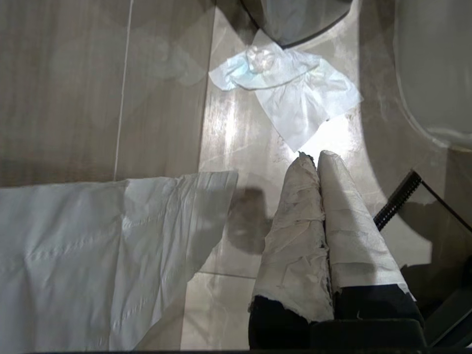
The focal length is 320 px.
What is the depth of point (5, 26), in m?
0.191
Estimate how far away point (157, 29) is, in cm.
37.8
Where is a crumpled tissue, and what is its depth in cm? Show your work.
Position in the image: (290, 93)
Edge pixels: (244, 50), (327, 120)
Size in the image = sqrt((327 - 244)^2 + (120 - 50)^2) = 109 px
Actual size: about 19.9 cm
Depth = focal length * actual size / size in the image = 320 * 19.9 / 109 = 58.4 cm
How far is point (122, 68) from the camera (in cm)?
31.9
